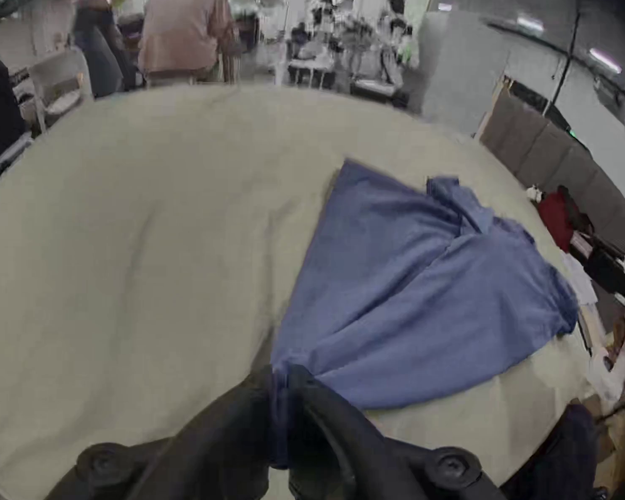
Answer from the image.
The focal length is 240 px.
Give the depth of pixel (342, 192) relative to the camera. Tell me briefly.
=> Close to 353 mm.
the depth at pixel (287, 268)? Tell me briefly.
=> About 258 mm.
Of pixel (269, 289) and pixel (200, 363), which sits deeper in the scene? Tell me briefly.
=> The farther one is pixel (269, 289).
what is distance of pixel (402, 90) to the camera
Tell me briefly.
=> That's 2431 mm.
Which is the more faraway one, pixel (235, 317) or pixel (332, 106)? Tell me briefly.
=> My answer is pixel (332, 106).
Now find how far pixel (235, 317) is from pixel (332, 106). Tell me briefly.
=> Roughly 759 mm in a straight line.
